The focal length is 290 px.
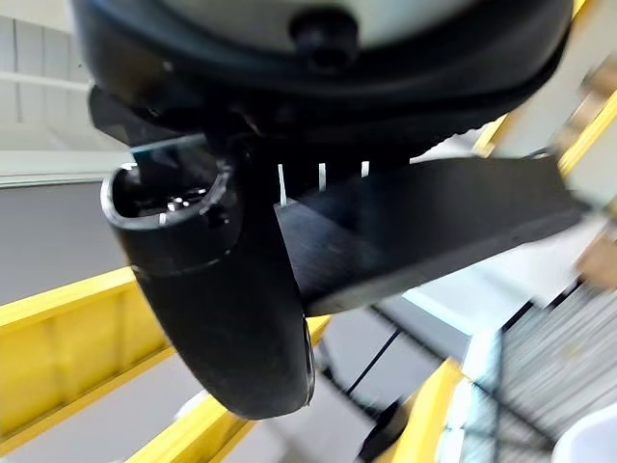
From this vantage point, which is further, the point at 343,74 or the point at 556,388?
the point at 556,388

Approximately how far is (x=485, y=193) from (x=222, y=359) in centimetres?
10.4

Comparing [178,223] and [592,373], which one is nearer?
[178,223]

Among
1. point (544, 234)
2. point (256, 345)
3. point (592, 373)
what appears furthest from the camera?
point (592, 373)

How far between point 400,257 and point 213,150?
67 mm

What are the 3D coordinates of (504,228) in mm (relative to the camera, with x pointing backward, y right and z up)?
(-104, 70, 5)

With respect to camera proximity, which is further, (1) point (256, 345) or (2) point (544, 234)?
(2) point (544, 234)

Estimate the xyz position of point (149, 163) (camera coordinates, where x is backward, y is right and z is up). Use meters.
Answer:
(-0.062, -0.034, 0.017)

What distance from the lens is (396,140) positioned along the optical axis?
0.07m

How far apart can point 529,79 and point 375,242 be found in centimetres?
5.6

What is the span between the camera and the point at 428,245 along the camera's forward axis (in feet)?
0.32

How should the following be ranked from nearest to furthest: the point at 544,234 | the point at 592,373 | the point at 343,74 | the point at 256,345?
1. the point at 343,74
2. the point at 256,345
3. the point at 544,234
4. the point at 592,373

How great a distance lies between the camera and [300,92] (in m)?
0.05

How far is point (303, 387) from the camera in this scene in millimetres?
109

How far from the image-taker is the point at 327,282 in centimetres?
11.1

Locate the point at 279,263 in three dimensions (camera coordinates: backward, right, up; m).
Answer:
(-0.083, -0.009, -0.006)

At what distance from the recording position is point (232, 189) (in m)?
0.06

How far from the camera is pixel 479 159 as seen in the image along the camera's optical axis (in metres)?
0.11

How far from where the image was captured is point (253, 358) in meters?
0.09

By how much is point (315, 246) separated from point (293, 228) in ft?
0.04

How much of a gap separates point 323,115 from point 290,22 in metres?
0.01

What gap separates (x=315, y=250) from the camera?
10.9 cm
